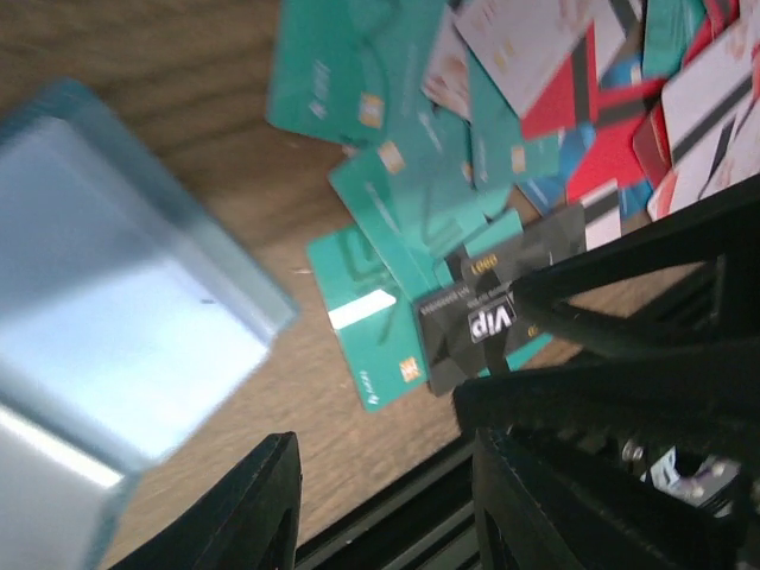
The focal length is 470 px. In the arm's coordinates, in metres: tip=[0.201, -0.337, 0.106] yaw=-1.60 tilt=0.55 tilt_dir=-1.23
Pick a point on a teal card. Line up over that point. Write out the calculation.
Teal card: pixel (349, 56)
Spot straight below the gripper: (269, 337)
Gap right in the image ≈ 0.040 m
Gap up in the image ≈ 0.099 m
Image right, in the arm's axes = (cos(yaw), sin(yaw)) = (cos(-1.60), sin(-1.60)) = (-0.029, -1.000)
Image up, in the arm's axes = (-sin(yaw), cos(yaw)) = (1.000, -0.029)
Move = gap right · image right + gap up · image up = 0.040 · (-0.029, -1.000) + 0.099 · (1.000, -0.029) = (0.098, -0.043) m
Goal = tip + move = (0.201, -0.337) + (0.098, -0.043) = (0.299, -0.380) m
Length of the move = √(0.098² + (-0.043)²) = 0.107 m
Already lined up (within 0.02 m)? 0.107 ≥ 0.02, so no
